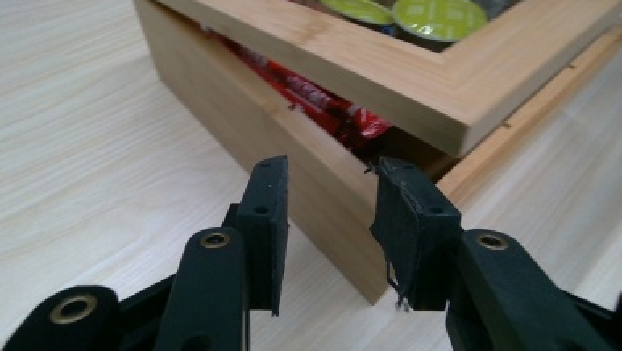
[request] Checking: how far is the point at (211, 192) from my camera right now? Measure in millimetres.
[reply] 217
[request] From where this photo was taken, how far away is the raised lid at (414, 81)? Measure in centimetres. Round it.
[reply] 12
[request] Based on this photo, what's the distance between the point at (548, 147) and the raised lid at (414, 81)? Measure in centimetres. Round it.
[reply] 20
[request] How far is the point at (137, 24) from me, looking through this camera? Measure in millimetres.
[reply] 316
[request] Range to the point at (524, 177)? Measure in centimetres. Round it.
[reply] 24
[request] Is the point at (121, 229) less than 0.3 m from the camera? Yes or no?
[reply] yes
